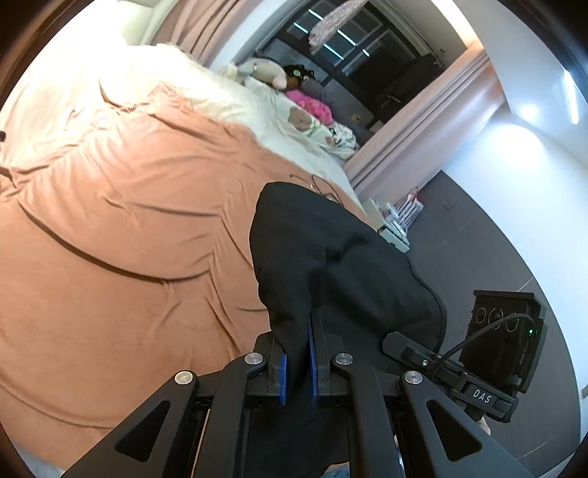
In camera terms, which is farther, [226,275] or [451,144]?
[451,144]

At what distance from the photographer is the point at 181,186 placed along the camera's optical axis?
413 mm

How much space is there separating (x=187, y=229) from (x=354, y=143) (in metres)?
1.62

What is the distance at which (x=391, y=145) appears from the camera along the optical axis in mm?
1419

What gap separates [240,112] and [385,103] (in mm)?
1889

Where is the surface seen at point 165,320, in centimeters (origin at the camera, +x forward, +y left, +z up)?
(24.2, 16.3, -8.4)

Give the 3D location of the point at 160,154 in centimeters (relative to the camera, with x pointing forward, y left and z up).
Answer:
(41.8, 31.0, 22.6)

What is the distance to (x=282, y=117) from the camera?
51.98 inches

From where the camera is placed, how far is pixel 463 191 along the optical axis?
4.649 feet

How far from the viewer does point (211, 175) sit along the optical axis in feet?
1.65

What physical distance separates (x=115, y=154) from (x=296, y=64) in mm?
2028

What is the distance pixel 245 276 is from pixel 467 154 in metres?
2.17

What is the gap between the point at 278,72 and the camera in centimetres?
116.6

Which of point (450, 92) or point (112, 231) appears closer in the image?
point (112, 231)

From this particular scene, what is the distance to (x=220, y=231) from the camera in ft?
1.37

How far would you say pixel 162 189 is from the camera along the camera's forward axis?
14.66 inches

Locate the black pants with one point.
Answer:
(330, 257)

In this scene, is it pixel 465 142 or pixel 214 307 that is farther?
pixel 465 142

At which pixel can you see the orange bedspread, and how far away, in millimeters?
[121, 228], 266 millimeters
